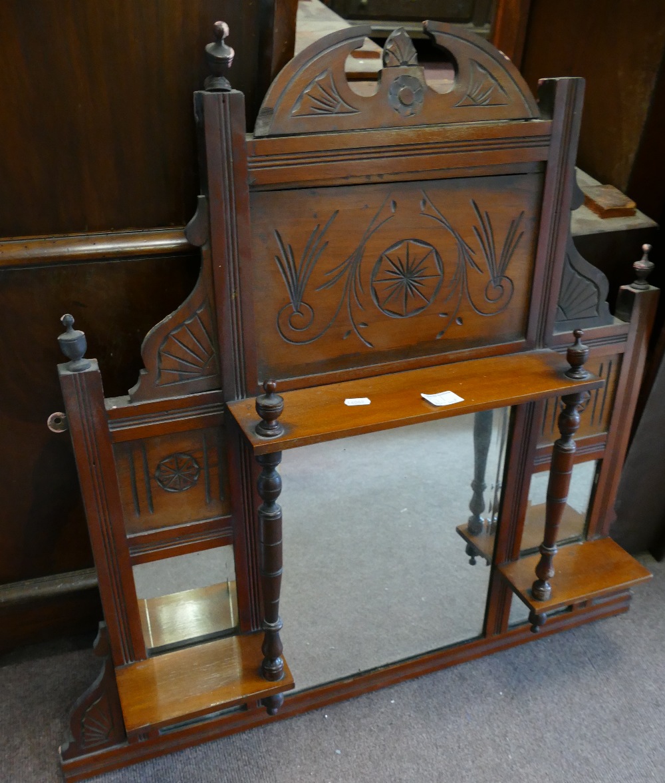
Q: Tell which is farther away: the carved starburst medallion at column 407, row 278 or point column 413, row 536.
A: Point column 413, row 536 is the more distant one.
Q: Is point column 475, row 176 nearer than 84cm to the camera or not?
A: No.
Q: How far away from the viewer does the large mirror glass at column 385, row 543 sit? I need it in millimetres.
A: Its depth is about 2081mm.
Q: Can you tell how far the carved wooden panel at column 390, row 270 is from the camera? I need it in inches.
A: Approximately 70.2in.
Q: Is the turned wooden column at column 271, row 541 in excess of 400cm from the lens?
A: No.
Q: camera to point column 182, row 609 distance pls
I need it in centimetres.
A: Point column 182, row 609 sits about 188.8cm away.
